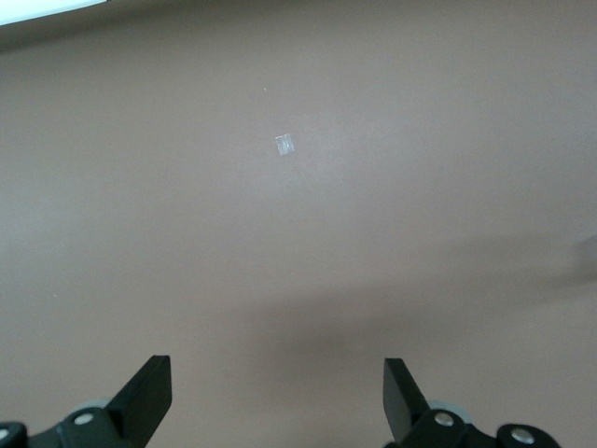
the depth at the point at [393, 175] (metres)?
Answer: 0.553
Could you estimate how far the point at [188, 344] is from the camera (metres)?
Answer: 0.599
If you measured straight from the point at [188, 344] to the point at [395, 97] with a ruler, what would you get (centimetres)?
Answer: 51.5
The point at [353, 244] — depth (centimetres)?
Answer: 56.5
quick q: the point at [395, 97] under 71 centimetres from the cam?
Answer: yes
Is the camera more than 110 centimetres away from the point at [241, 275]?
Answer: no
